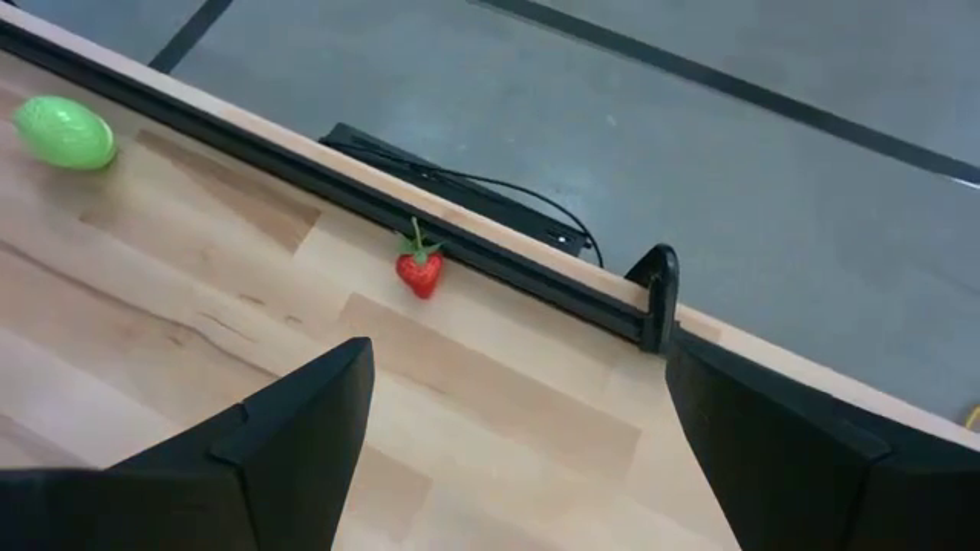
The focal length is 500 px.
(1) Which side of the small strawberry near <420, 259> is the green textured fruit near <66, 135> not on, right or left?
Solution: right
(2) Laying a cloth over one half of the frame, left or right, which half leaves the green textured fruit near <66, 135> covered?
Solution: left
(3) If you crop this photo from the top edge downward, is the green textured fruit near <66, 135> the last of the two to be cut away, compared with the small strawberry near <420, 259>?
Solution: no
